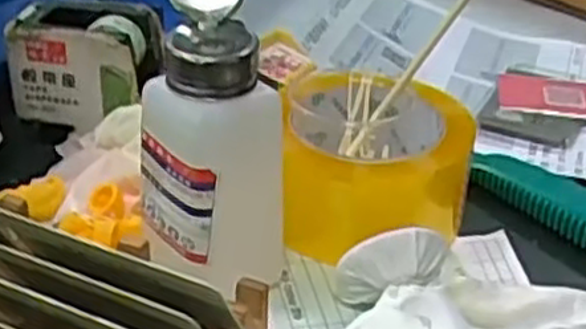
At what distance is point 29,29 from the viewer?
509 millimetres

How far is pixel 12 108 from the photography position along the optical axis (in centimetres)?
53.7

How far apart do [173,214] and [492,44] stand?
35.8 cm

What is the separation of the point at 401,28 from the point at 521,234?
0.223 meters

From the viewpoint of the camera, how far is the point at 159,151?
1.290ft

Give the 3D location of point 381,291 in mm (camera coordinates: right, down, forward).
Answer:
(39, 57, 411)

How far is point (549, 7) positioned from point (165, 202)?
467 mm

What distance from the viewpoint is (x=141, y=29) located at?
0.523m

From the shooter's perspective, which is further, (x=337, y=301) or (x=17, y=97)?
(x=17, y=97)

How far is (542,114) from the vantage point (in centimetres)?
57.3

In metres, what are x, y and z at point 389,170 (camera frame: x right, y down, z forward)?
(0.046, 0.003, 0.436)

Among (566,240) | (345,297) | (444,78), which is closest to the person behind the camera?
(345,297)

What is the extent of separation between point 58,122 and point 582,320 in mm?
306

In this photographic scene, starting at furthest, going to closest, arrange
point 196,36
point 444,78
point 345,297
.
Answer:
1. point 444,78
2. point 345,297
3. point 196,36

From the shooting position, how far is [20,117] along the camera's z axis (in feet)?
1.756

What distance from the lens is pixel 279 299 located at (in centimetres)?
43.3

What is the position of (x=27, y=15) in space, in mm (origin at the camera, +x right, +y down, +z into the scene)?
(-153, -86, 519)

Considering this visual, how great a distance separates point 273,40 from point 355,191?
0.230 meters

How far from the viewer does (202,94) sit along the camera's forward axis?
37.5cm

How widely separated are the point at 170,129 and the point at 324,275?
11.3 centimetres

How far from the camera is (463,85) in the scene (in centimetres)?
62.8

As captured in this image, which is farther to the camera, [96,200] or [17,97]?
[17,97]

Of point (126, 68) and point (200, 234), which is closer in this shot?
point (200, 234)
